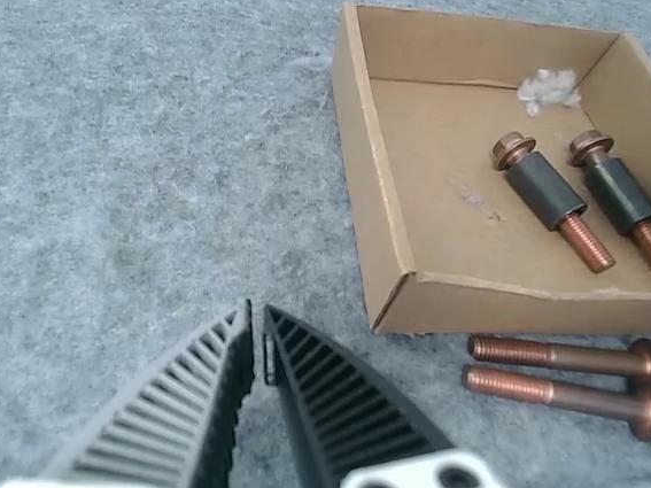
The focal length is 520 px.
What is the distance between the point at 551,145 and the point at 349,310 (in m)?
0.15

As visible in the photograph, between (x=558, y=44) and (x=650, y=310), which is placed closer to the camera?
(x=650, y=310)

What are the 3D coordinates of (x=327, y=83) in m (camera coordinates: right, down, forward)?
(0.001, -0.087, 0.283)

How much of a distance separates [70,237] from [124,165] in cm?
4.2

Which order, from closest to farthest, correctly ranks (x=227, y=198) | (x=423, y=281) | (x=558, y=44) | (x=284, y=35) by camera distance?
(x=423, y=281) → (x=227, y=198) → (x=558, y=44) → (x=284, y=35)

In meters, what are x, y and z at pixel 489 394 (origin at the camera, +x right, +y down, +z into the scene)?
(0.060, 0.055, 0.190)

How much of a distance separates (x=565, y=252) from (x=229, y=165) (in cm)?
15.7

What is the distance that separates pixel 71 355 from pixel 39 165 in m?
0.09

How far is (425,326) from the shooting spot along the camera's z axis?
191 mm

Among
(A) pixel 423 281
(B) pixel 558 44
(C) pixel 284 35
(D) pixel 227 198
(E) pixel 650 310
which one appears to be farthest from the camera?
(C) pixel 284 35

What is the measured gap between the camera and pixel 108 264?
0.656 ft

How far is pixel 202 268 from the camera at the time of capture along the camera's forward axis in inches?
8.07

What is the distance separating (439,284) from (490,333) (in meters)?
0.05

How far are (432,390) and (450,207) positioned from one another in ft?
0.29

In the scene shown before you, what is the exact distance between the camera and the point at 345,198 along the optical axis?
0.777 feet

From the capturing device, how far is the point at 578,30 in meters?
0.27

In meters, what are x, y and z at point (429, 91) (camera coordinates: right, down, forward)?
(0.057, -0.083, 0.285)

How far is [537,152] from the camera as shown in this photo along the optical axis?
0.25 meters

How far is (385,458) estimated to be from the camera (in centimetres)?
8.4

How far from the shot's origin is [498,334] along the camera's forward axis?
200 millimetres

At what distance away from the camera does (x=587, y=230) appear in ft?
0.76

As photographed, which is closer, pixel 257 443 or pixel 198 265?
pixel 257 443

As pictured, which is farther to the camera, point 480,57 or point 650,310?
point 480,57
